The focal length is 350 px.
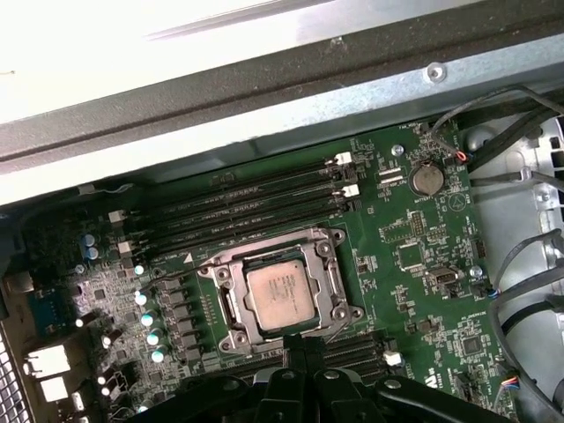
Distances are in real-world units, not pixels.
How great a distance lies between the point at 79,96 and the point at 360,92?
0.772 feet

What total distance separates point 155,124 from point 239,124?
2.1 centimetres

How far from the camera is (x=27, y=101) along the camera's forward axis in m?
0.246

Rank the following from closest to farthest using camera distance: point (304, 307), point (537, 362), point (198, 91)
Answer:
point (198, 91) < point (304, 307) < point (537, 362)

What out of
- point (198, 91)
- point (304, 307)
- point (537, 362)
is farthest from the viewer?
point (537, 362)

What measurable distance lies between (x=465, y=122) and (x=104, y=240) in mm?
268

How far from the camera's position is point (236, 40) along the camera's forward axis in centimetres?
24.5

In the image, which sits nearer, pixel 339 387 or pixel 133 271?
pixel 339 387

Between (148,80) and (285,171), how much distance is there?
0.118 meters

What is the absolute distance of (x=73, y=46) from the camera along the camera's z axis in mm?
245

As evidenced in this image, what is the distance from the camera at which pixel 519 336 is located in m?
0.256

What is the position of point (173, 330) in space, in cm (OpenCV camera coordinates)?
(-7.6, 8.0, 24.2)

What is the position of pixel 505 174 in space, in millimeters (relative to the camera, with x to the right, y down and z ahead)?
(163, -30, 252)

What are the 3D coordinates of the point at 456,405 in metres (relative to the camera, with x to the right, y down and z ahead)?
(0.047, 0.051, 0.092)

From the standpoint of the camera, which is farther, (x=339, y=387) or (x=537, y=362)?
(x=537, y=362)

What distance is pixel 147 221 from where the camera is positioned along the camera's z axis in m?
0.235

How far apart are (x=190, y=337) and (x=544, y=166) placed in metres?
0.278

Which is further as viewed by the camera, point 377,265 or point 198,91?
point 377,265

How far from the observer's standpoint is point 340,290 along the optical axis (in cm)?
23.6

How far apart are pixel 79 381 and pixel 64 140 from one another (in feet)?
0.691

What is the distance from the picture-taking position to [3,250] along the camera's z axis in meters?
0.187

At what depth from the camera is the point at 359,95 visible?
8.6 cm

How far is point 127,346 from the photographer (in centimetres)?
24.3
